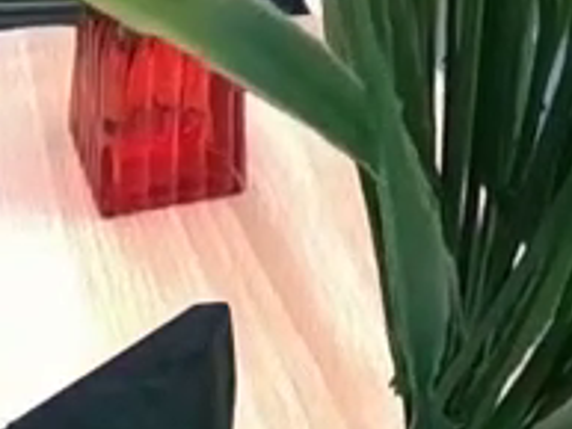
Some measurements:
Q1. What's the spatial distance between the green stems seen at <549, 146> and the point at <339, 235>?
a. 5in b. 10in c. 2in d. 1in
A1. b.

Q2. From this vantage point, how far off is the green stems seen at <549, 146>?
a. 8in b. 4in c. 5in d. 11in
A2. b.

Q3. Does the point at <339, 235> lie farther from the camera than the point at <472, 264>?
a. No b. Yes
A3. b.

